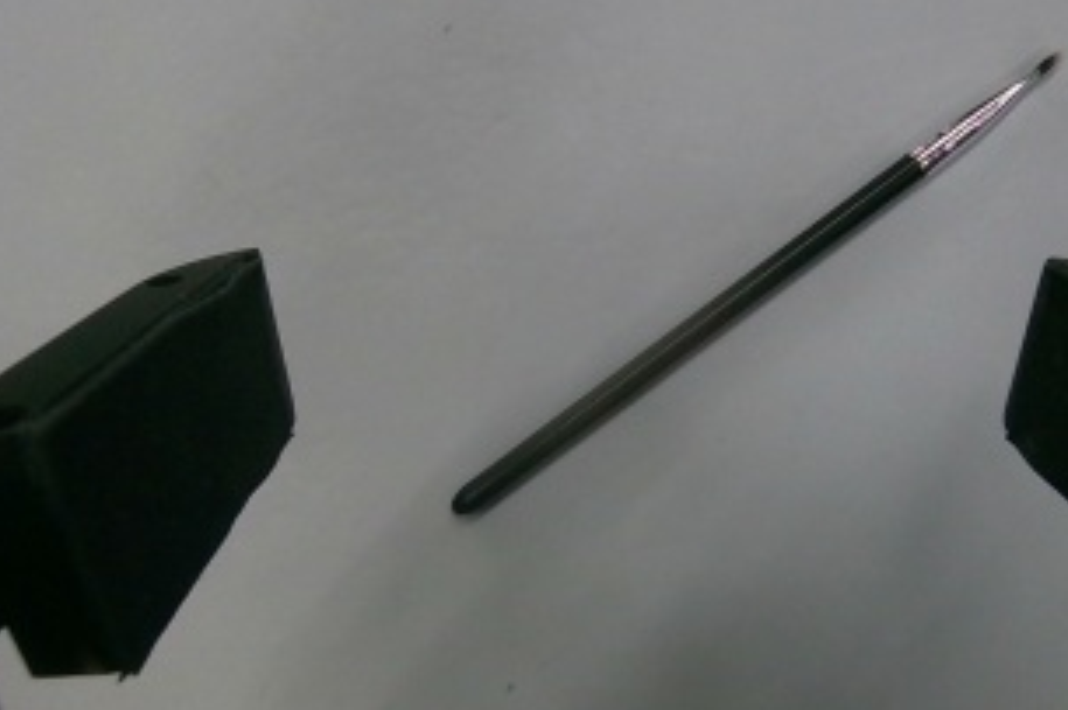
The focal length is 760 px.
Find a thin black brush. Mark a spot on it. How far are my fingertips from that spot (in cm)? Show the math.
Where the fingertips would meet: pixel (639, 320), depth ≈ 10.8 cm
Thin black brush: pixel (740, 292), depth ≈ 15.5 cm
Ahead = object depth - fingertip depth = 15.5 - 10.8 = 4.7 cm
Right of the fingertips ≈ 2.3 cm
Down from the fingertips ≈ -0.8 cm
Distance = sqrt(ahead^2 + right^2 + down^2) = sqrt(4.7^2 + 2.3^2 + (-0.8)^2) = 5.3 cm
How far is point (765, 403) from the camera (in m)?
0.153
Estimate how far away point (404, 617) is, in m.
0.155
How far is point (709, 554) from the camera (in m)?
0.152
